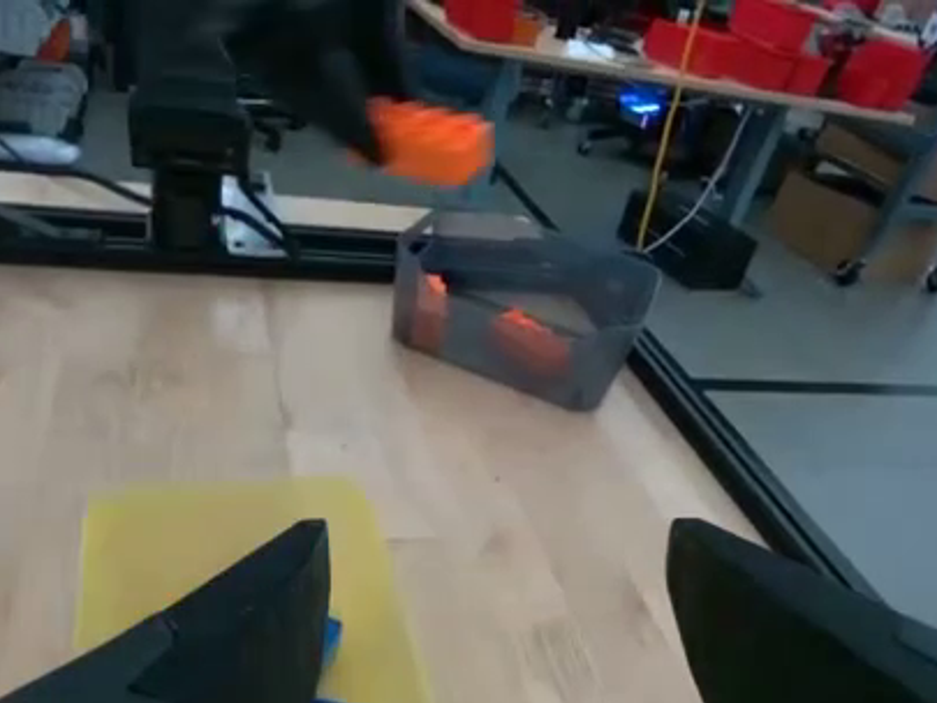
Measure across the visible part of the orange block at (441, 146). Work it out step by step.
True size ≈ 5.2 cm
Edge pixels: (378, 133), (491, 157)
Size in pixels = sqrt((491 - 378)^2 + (157 - 133)^2) = 116 px
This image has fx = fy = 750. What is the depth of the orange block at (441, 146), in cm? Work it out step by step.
Distance = focal length * true size / size in pixels = 750 * 5.2 / 116 = 33.6 cm
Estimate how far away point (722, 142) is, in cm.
354.9
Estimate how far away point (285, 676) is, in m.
0.083
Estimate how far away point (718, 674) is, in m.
0.091
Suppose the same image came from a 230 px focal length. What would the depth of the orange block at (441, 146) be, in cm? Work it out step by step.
Distance = focal length * true size / size in pixels = 230 * 5.2 / 116 = 10.3 cm
